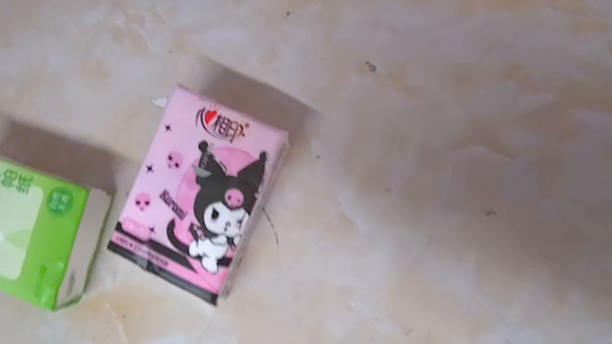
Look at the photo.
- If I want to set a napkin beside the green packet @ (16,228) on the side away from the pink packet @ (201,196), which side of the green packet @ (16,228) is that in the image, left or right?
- Left
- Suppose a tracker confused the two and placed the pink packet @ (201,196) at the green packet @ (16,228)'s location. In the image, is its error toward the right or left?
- Left
